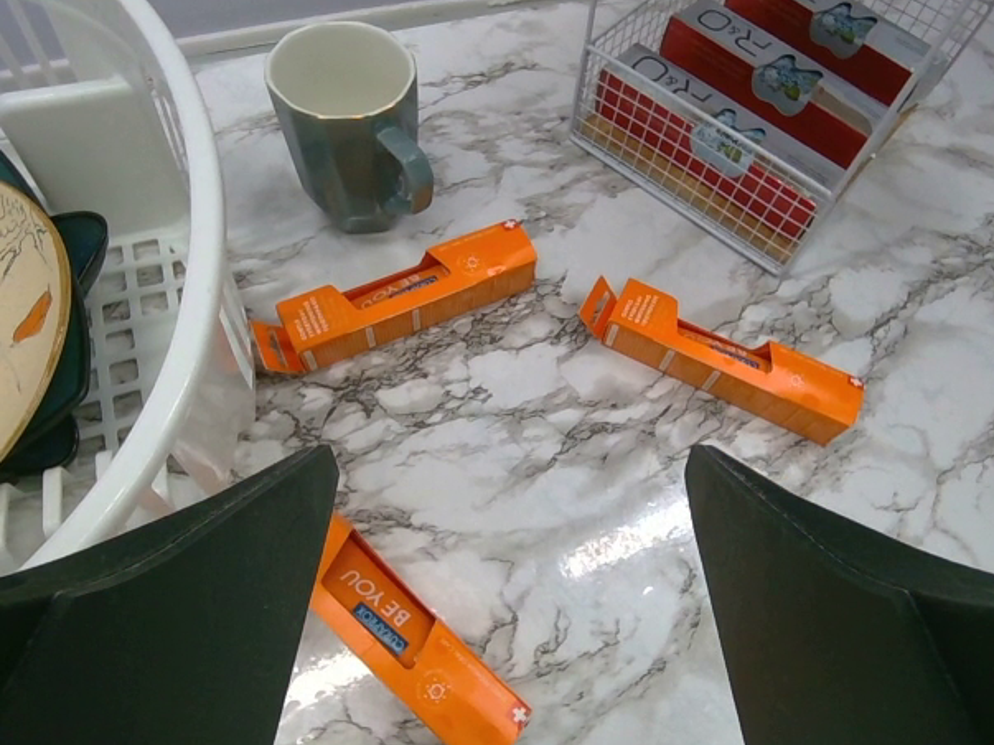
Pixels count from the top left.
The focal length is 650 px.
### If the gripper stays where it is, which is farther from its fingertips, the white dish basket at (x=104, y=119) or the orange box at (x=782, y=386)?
The white dish basket.

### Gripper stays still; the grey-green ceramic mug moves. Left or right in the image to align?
Right.

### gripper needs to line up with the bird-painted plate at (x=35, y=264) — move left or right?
Left.

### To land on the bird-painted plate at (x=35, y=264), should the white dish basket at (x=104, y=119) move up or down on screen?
Down.

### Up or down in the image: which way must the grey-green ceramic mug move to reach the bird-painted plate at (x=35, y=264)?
Down.

